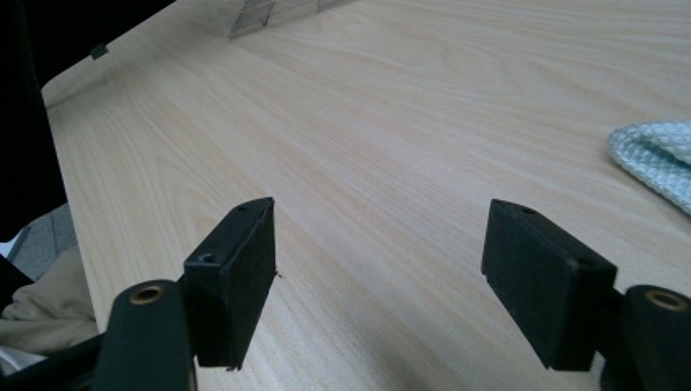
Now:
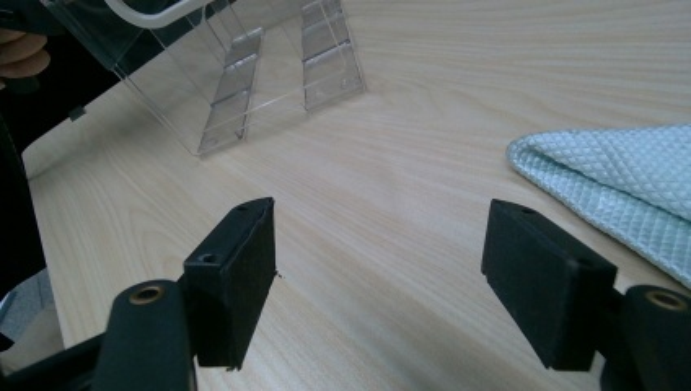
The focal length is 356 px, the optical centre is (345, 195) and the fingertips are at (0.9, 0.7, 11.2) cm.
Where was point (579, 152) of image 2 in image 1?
out of view
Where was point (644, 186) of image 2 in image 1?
out of view
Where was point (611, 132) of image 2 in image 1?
out of view
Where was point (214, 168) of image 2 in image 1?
[247, 122]
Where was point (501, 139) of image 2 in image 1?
[595, 124]
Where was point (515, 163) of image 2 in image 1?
[619, 155]
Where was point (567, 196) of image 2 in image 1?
[687, 200]
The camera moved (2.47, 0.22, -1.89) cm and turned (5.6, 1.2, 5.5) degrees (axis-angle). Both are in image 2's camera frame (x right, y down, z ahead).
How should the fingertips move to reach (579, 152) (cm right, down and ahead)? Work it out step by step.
Match in image 1: out of view, so can't triangulate
Depth: about 13.8 cm
Right of the camera = (x - centre x) * depth / focal length = (579 - 345) * 13.8 / 356 = 9.1 cm
Down from the camera = (y - centre y) * depth / focal length = (152 - 195) * 13.8 / 356 = -1.7 cm
From the fingertips = (right, down, depth) - fingertips = (9.1, -1.7, 13.8) - (0.9, 0.7, 11.2) = (8.2, -2.4, 2.6) cm
If I closed now, would that point be between the fingertips? no
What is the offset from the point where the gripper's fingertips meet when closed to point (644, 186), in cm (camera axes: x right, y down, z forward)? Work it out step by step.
Match in image 1: out of view, so can't triangulate
Depth: about 12.2 cm
Right of the camera: about 10.4 cm
Down from the camera: about -0.3 cm
From the fingertips = (right, down, depth) - fingertips = (10.4, -0.3, 12.2) - (0.9, 0.7, 11.2) = (9.5, -1.0, 1.0) cm
If I closed now, would that point be between the fingertips? no
